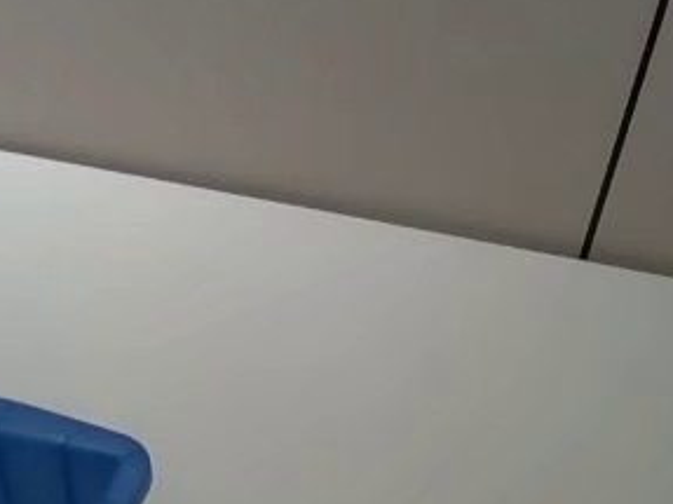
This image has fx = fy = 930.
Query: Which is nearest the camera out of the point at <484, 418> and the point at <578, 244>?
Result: the point at <484, 418>
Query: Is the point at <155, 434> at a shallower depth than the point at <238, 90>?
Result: yes
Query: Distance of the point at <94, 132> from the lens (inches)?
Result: 21.3 inches
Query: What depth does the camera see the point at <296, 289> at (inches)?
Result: 18.3 inches
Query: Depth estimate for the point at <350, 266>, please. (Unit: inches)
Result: 19.1 inches
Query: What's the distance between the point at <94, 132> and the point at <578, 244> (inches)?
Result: 11.0 inches
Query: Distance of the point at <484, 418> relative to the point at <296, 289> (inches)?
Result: 4.6 inches
